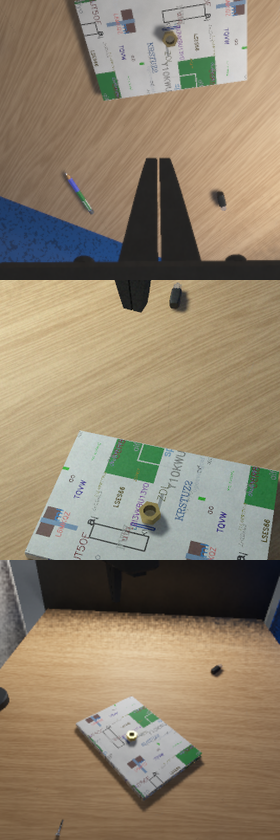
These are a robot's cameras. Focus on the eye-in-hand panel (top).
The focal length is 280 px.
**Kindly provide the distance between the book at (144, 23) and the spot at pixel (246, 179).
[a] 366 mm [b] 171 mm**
a

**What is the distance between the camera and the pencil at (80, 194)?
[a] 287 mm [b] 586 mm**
b

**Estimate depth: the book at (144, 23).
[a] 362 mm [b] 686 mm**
a

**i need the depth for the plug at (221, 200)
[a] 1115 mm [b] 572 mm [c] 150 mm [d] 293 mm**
b

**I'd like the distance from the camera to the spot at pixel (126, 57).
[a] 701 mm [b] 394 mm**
b

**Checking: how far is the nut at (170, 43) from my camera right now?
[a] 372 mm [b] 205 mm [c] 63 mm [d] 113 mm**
a

